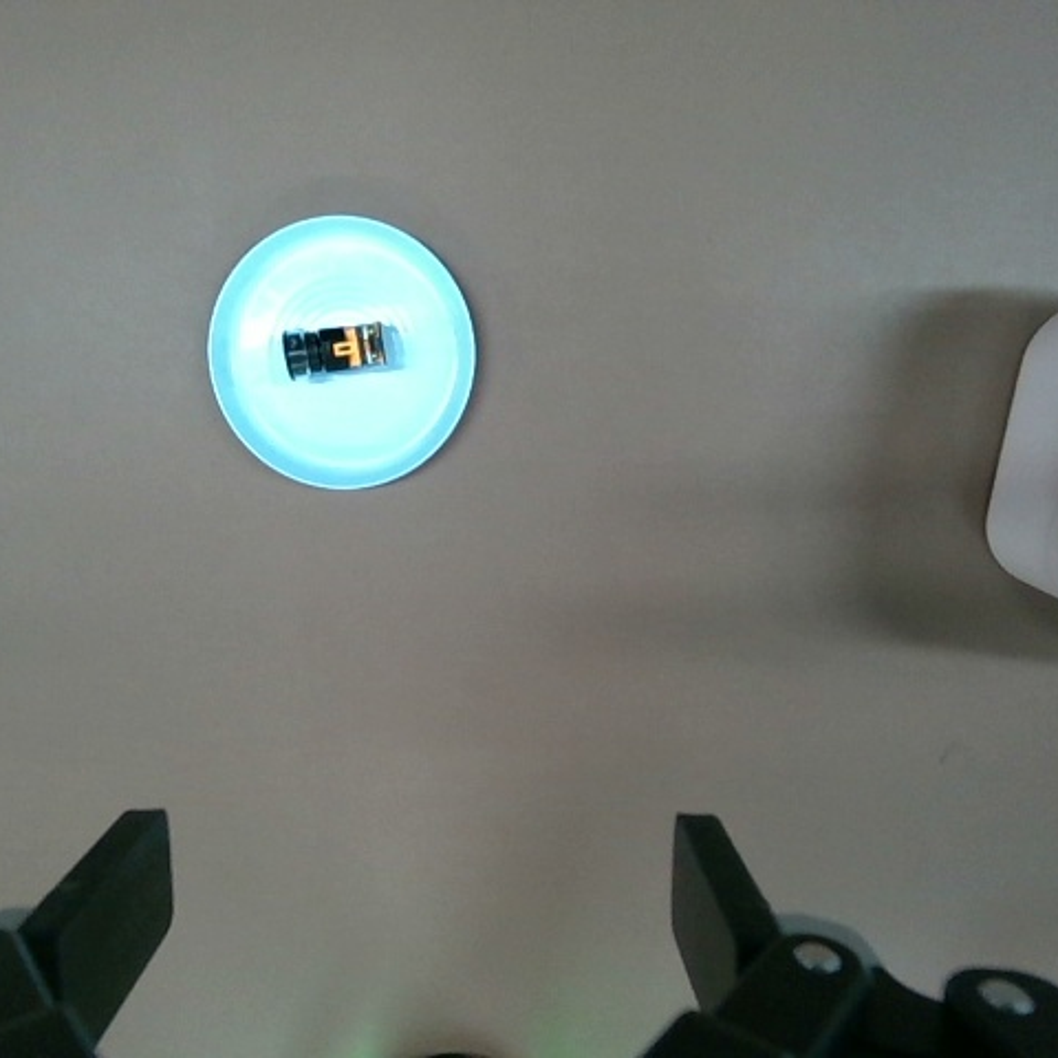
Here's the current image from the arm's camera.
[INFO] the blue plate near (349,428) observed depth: 605mm
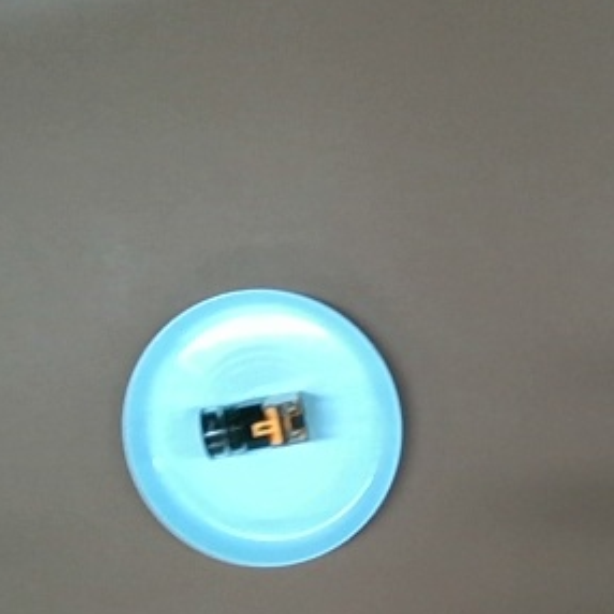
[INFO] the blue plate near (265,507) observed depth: 568mm
